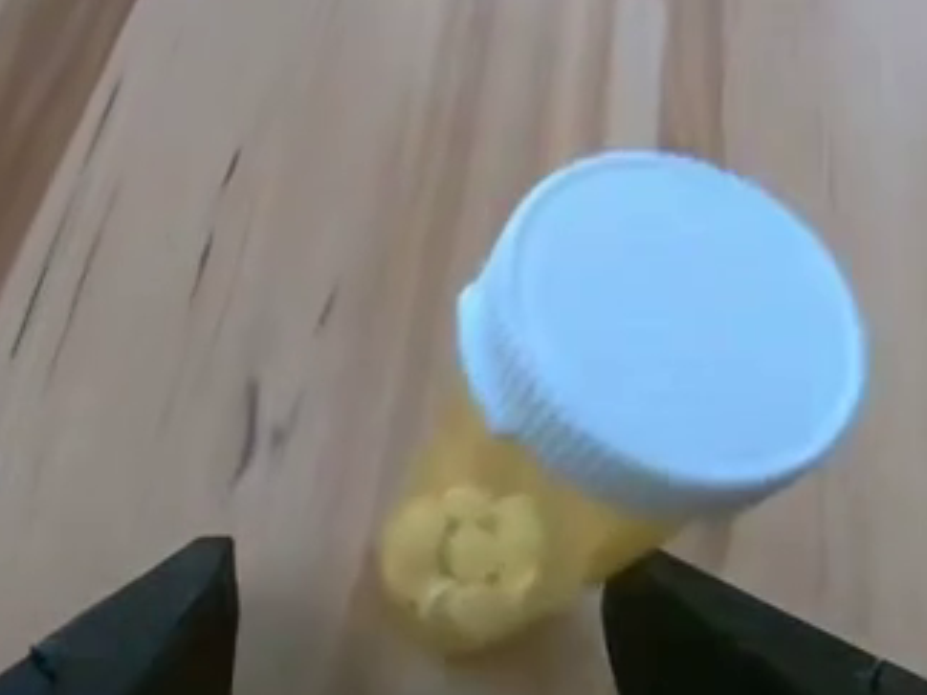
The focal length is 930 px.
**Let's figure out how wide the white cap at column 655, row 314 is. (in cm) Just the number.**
2.5

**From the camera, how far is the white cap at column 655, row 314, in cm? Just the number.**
6.1

